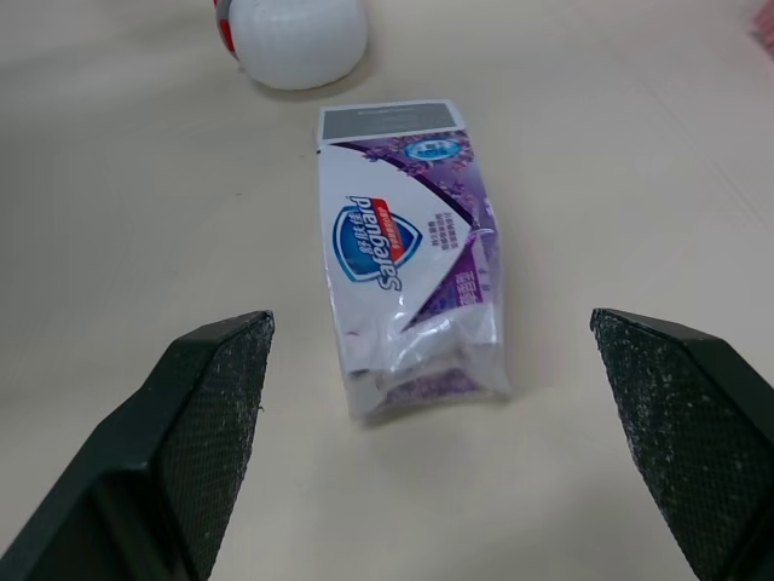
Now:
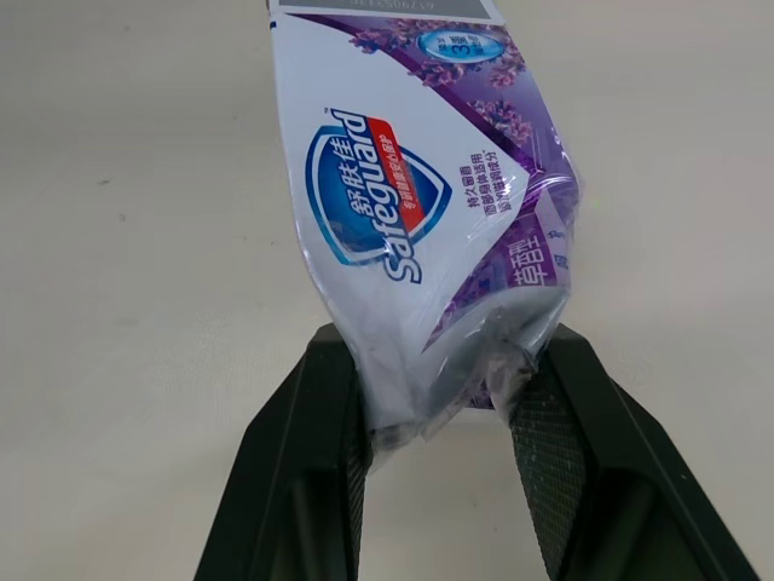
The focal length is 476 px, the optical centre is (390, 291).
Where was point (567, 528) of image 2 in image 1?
on the gripper
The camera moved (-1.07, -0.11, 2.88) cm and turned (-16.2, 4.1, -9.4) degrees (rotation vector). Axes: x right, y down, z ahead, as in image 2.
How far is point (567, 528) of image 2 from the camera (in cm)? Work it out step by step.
In image 1: it moves with the camera, so can't triangulate
Estimated depth ≈ 6.6 cm
